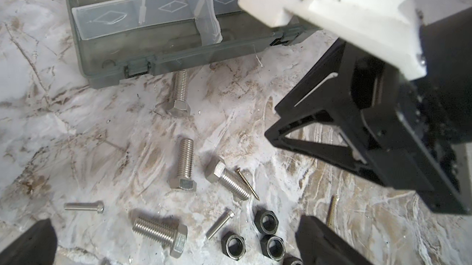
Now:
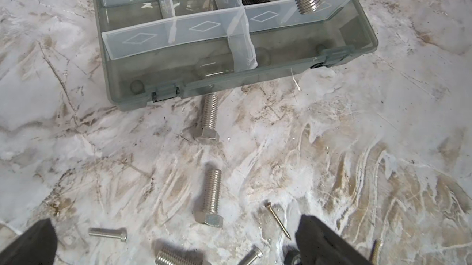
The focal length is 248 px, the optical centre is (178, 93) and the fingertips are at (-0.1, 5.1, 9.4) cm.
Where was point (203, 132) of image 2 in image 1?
[175, 104]
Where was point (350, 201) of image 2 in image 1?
[310, 163]
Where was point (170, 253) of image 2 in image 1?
[147, 220]
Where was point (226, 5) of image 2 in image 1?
out of view
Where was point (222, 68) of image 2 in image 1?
[191, 47]
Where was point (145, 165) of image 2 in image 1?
[120, 140]
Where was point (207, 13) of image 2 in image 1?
out of view
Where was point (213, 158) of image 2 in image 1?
[185, 130]
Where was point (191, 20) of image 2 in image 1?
out of view
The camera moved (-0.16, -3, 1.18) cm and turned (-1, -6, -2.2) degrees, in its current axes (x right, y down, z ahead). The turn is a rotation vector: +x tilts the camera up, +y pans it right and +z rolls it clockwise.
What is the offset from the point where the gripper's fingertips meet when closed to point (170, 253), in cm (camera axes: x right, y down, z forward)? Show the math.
In image 1: (147, 220)
Lens distortion: small
Without the rotation = (147, 220) rotated by (1, 6, 2.2) degrees = (169, 213)
Shift in y = 213 - 253 = -40 px
Pixels from centre = 213 - 93 = 120 px
Depth = (focal length * move down - pixels from centre * move ahead) / shift = (248 * (-3) - 120 * 1.18) / (-40) = (-744 - 141.6) / (-40) = -885.6 / (-40) = 22.1 cm
Right of the camera ≈ -0.7 cm
Down from the camera ≈ 13.3 cm
From the fingertips = (right, down, depth) - fingertips = (-0.7, 13.3, 22.1) - (-0.1, 5.1, 9.4) = (-0.6, 8.2, 12.7) cm
Would the fingertips close on that exact spot? no
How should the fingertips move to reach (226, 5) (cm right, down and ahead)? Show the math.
In image 1: out of view, so can't triangulate
Estimated depth ≈ 29.2 cm
Right of the camera ≈ 5.7 cm
Down from the camera ≈ -9.7 cm
From the fingertips = (right, down, depth) - fingertips = (5.7, -9.7, 29.2) - (-0.1, 5.1, 9.4) = (5.8, -14.8, 19.8) cm
Would the fingertips close on that exact spot? no
